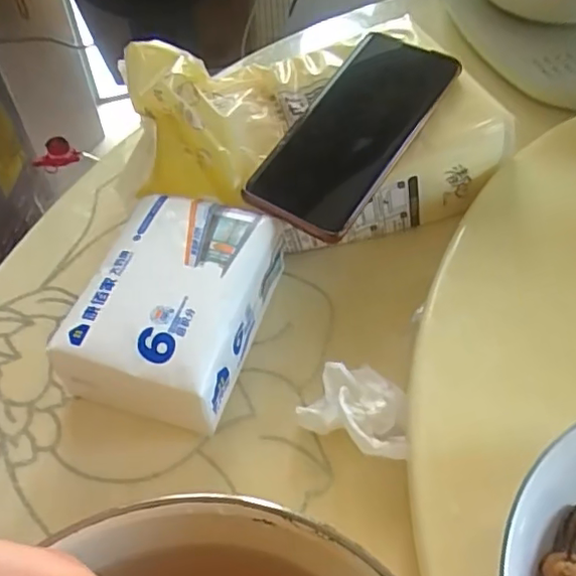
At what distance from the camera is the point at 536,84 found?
0.502m

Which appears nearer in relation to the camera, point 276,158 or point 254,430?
point 254,430

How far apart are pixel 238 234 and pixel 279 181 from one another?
53mm

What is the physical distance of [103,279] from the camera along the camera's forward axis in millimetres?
337

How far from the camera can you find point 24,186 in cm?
111.3

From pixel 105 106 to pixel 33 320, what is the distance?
1.314 m

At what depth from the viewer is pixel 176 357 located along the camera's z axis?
1.006 feet

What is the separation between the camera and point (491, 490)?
276 mm

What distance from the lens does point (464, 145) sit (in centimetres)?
38.8

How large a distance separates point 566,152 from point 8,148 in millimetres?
990

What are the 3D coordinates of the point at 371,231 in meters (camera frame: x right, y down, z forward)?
(0.058, -0.040, 0.417)

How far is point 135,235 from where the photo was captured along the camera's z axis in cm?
35.4

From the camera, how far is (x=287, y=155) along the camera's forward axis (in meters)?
0.387

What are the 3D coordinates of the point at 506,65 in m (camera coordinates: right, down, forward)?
(0.188, -0.191, 0.510)

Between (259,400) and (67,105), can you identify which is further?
(67,105)

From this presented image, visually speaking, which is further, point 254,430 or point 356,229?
point 356,229

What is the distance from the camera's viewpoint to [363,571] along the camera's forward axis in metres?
0.224

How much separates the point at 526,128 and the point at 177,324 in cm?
35.7

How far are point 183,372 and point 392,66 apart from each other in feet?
0.821

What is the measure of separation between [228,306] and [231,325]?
0.43 inches

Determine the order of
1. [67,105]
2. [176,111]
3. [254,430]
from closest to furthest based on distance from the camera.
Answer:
[254,430] < [176,111] < [67,105]

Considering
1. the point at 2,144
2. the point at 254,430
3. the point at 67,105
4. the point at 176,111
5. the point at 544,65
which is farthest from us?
the point at 67,105

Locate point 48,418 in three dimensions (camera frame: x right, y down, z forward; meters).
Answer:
(-0.140, 0.076, 0.347)
